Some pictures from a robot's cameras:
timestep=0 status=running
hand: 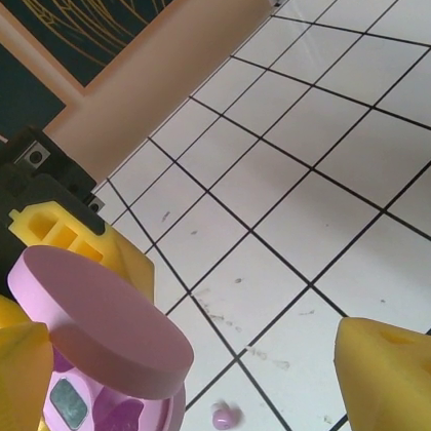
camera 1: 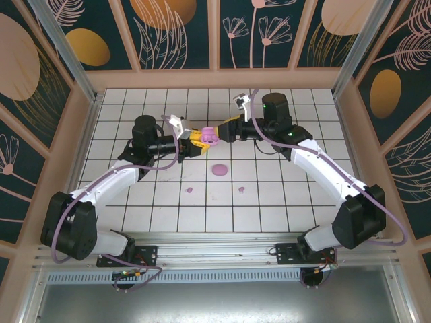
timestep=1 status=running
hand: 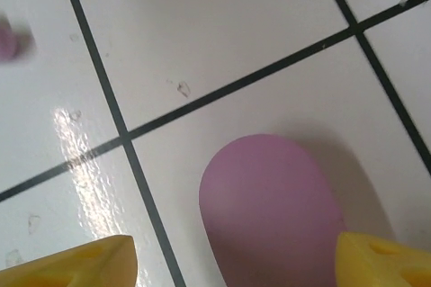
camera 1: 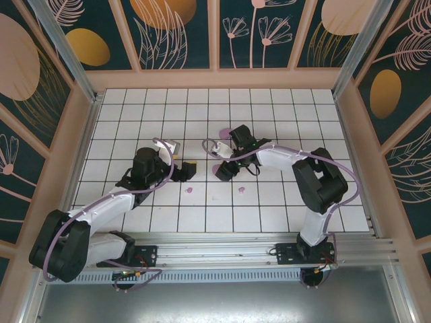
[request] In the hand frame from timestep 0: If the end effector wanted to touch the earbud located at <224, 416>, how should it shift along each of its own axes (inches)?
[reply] right 1; down 10; forward 6
